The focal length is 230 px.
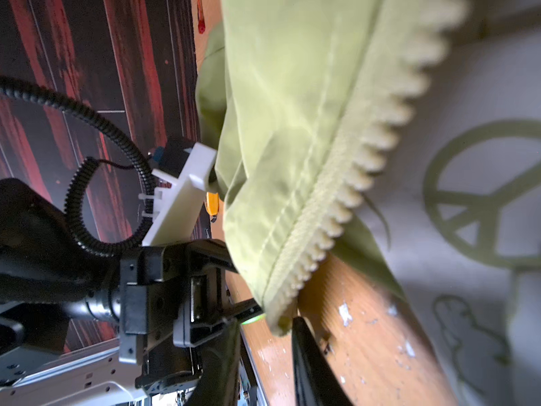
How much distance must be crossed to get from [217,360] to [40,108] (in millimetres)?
604

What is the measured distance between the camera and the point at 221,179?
154 mm

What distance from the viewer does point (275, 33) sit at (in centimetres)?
6.1

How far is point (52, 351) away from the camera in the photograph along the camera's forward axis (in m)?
0.17

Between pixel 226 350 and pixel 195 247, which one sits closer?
pixel 226 350

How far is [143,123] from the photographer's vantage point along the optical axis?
50.7cm

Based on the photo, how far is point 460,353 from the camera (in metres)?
0.07

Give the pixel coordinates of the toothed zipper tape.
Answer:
[353,182]

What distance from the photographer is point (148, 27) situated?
45.4 cm

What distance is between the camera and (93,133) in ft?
1.56

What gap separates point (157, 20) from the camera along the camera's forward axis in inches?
17.95

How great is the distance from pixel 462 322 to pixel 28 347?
0.838 ft

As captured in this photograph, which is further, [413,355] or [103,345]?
[103,345]

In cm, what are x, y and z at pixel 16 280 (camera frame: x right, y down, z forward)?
(-15.9, 4.5, 13.5)

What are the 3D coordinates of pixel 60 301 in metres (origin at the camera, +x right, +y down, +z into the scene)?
(-0.149, 0.065, 0.155)

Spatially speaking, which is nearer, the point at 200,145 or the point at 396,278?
the point at 396,278

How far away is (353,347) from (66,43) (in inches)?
24.73

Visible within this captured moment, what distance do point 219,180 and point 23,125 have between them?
53.7cm
